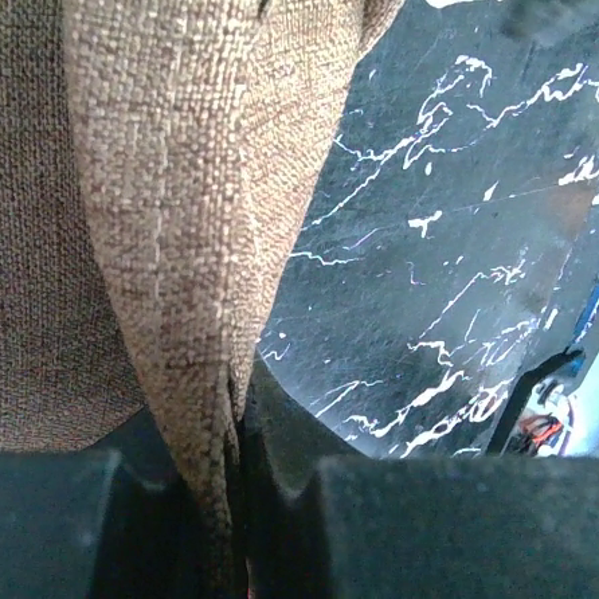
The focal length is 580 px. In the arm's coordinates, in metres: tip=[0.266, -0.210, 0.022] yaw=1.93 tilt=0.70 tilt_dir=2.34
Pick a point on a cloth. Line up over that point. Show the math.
Cloth: pixel (6, 141)
Where the gripper would land: (229, 351)
Offset right in the image ≈ -0.043 m
Offset up in the image ≈ 0.067 m
Image right, in the arm's axes = (cos(yaw), sin(yaw)) = (cos(1.93), sin(1.93)) = (-0.352, 0.936)
Image up, in the arm's axes = (-sin(yaw), cos(yaw)) = (-0.936, -0.352)
Move = offset right × image right + offset up × image up = -0.043 × (-0.352, 0.936) + 0.067 × (-0.936, -0.352) = (-0.048, -0.064) m
Target = tip + move = (0.266, -0.210) + (-0.048, -0.064) = (0.218, -0.274) m
Distance to move = √((-0.048)² + (-0.064)²) = 0.080 m
Lined up before the move (within 0.02 m)? 0.080 ≥ 0.02, so no
